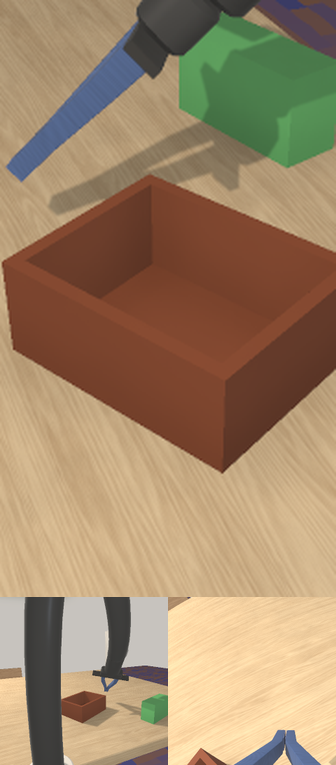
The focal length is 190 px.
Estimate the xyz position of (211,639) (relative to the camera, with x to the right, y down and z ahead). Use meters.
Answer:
(-0.099, -0.099, 0.444)

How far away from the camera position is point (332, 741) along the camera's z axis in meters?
0.194

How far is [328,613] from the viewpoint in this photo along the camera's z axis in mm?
364

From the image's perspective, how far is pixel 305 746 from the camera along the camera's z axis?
20.3 cm

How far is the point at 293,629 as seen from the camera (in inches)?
14.13

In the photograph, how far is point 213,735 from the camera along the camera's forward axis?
262 millimetres

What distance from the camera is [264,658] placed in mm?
329

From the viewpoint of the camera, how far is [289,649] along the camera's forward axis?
1.057 ft

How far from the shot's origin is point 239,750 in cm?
23.2

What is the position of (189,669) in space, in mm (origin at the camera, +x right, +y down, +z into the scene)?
(-134, -26, 395)

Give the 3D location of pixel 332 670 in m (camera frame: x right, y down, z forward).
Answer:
(0.117, -0.018, 0.261)

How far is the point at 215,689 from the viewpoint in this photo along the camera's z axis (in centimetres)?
32.2
